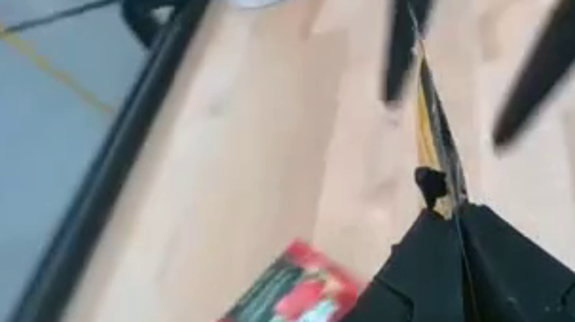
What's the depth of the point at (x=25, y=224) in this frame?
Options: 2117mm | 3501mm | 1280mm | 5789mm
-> 2117mm
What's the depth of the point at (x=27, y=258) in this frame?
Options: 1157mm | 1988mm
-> 1988mm
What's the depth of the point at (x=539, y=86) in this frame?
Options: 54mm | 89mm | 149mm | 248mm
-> 149mm
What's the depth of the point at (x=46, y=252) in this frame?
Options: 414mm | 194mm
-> 414mm
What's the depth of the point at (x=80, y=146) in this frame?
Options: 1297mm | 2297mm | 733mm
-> 2297mm
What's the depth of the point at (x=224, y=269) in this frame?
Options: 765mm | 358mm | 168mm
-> 358mm
